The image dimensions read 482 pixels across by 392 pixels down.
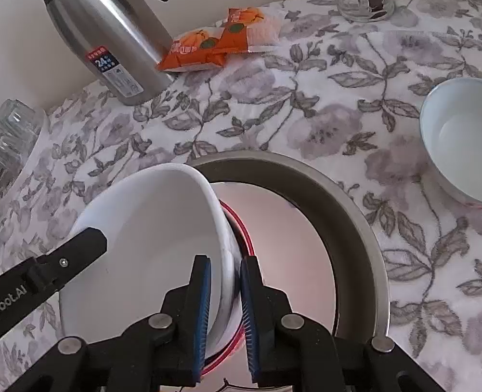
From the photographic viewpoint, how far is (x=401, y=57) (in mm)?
275

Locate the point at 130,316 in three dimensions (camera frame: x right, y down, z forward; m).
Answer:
(-0.064, 0.072, 0.157)

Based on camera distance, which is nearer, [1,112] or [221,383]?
[221,383]

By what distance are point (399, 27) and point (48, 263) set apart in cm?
42.1

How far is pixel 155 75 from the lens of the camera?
385 millimetres

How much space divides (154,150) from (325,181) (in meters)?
0.240

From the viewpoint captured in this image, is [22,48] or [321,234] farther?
[22,48]

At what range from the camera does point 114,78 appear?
36.9 centimetres

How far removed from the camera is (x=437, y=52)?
0.846 ft

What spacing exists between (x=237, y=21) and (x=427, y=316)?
1.278 feet

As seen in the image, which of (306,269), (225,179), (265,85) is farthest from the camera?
(265,85)

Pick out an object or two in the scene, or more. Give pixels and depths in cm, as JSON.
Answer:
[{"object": "metal tray", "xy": [356, 232], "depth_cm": 16.5}, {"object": "flowered plate", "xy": [288, 247], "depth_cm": 18.3}]

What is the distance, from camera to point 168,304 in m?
0.091

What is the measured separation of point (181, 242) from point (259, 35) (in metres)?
0.291

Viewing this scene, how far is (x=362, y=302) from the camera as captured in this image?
0.147 metres

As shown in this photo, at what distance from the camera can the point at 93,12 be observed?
286mm

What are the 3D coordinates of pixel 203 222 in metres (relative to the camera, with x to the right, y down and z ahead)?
(-0.020, 0.014, 0.155)

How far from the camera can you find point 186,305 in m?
0.088
